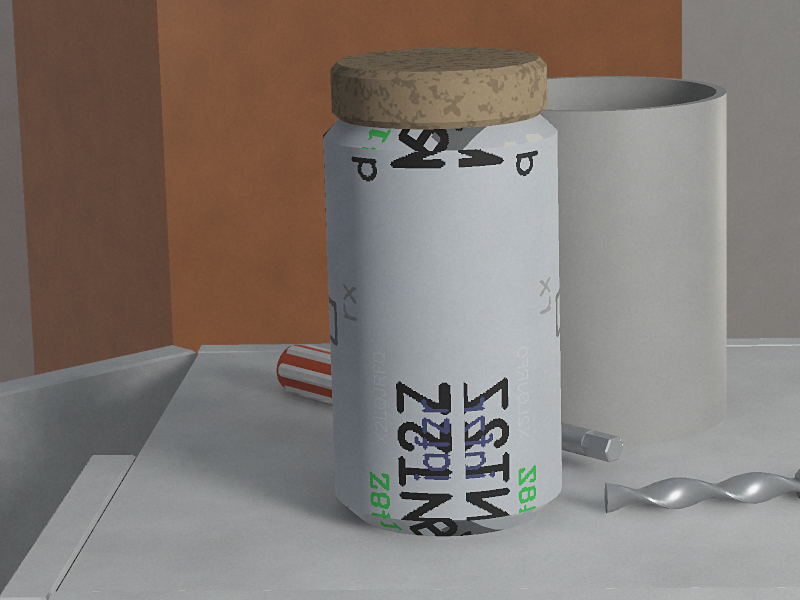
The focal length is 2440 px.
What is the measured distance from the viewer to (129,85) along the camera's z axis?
2521 millimetres

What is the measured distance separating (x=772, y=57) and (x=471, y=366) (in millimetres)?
3074

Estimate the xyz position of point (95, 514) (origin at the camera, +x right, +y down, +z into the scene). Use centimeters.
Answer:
(-8.6, 6.0, 68.6)

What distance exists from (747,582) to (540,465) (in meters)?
0.072

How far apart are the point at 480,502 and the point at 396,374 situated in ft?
0.136

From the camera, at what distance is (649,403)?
73.9 centimetres

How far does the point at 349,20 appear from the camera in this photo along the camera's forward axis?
2.514m

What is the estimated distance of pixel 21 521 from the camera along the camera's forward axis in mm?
837

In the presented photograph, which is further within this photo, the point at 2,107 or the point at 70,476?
the point at 2,107

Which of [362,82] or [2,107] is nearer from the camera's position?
[362,82]

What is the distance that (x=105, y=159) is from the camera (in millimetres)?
2618

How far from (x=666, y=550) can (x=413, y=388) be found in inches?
3.11

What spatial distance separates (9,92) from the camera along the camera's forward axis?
11.122 ft

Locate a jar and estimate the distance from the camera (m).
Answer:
(443, 289), 0.637 m

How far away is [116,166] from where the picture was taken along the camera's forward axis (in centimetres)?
258.8

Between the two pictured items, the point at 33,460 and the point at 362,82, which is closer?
the point at 362,82

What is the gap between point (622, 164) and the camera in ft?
2.366

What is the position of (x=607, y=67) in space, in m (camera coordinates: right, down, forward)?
(0.226, -0.254, 2.659)
